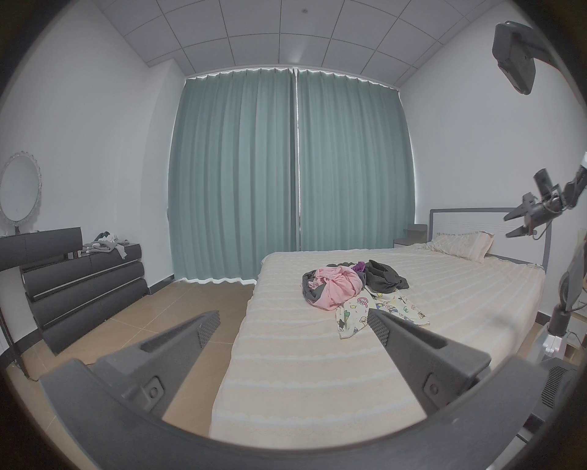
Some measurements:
I want to know how far the spot at pixel <305, 158> is from the camera. [feet]
5.6
Quick one: depth of the spot at pixel <259, 161>? [feet]
5.5
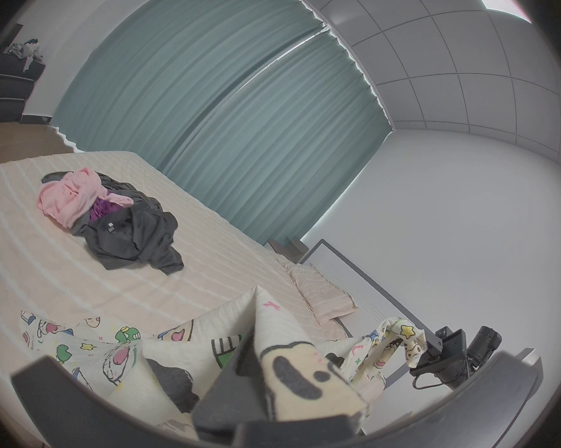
I want to know how far the spot at pixel <309, 214> is from the camera. [feet]
6.8
Quick one: depth of the spot at pixel <347, 294>? [feet]
4.1
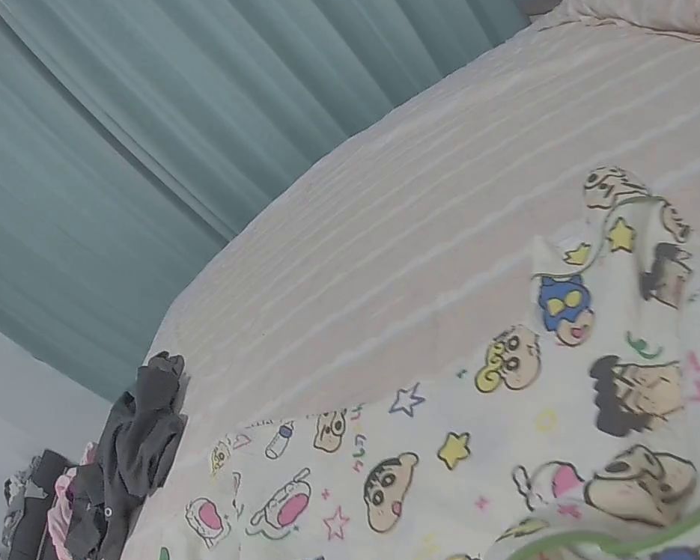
I want to know how far the spot at pixel <328, 347> is from the camera. [feet]
1.3
Quick one: depth of the spot at pixel <269, 61>? [feet]
4.4
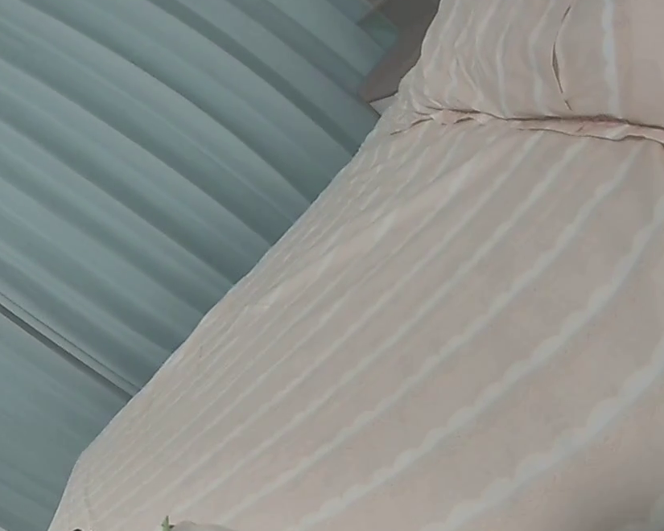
I want to know how far the spot at pixel <263, 321> is from the camera. [feet]
2.7
Quick one: depth of the spot at pixel <514, 127>? [feet]
1.9
